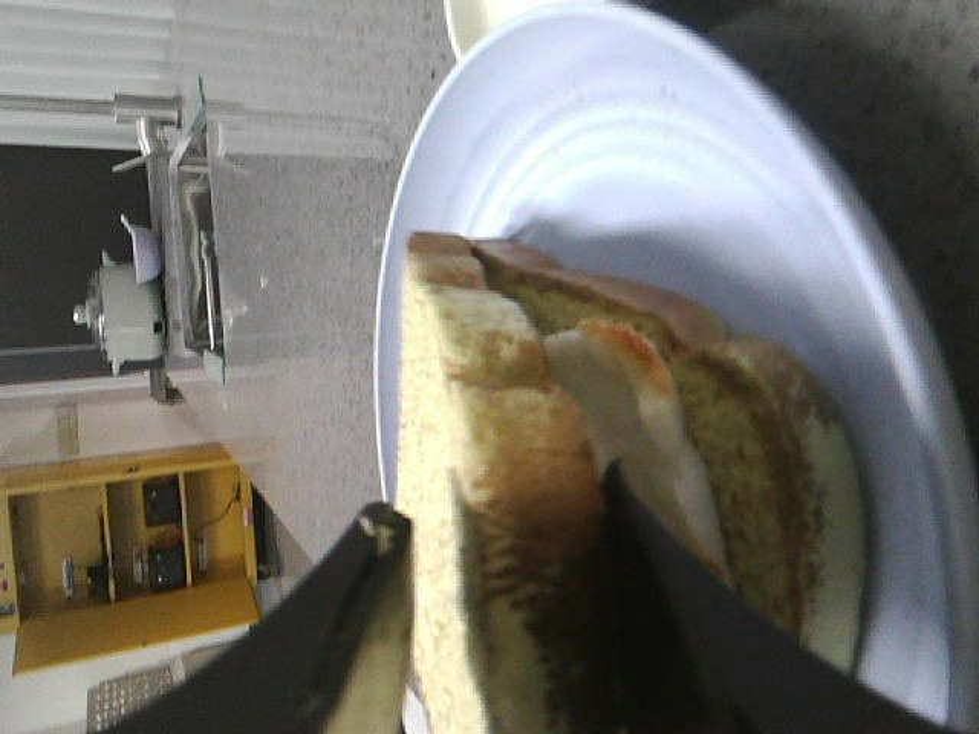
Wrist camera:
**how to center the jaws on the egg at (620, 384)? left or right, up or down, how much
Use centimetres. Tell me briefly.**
The offset is 2.1cm right and 1.8cm up.

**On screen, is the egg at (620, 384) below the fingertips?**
No.

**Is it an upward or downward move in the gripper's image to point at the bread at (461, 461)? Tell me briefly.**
Go up.

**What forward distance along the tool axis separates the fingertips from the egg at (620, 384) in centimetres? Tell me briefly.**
Something like 2.5cm.

